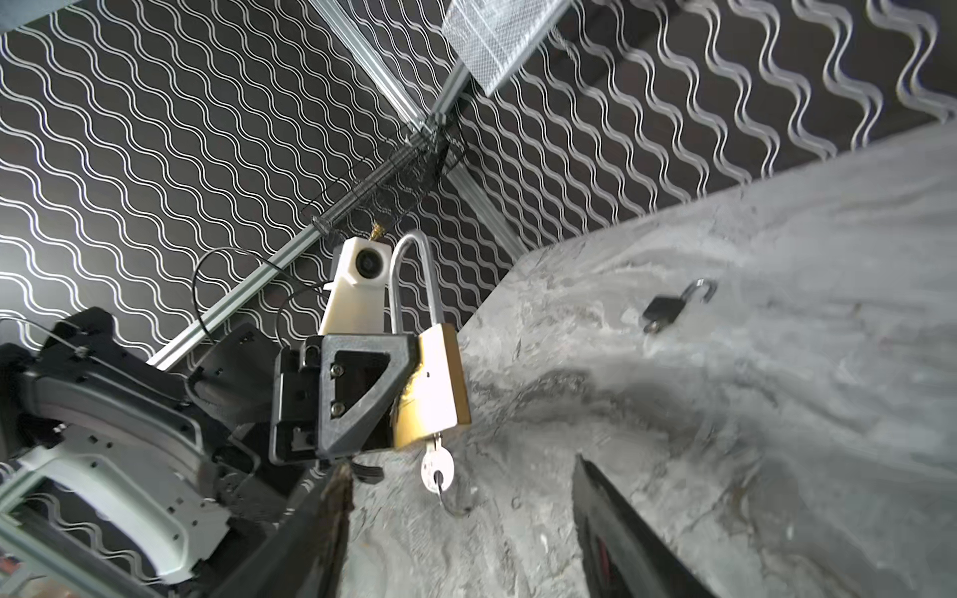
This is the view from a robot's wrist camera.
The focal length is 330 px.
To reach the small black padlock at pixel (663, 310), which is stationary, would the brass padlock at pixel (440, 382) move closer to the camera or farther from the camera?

farther

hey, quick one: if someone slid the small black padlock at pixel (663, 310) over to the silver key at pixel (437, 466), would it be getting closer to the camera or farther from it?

closer

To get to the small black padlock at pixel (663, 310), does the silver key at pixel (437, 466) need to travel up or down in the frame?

up

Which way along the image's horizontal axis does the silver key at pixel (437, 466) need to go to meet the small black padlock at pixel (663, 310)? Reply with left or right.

right

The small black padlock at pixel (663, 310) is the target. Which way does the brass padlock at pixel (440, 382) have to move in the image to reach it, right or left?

right

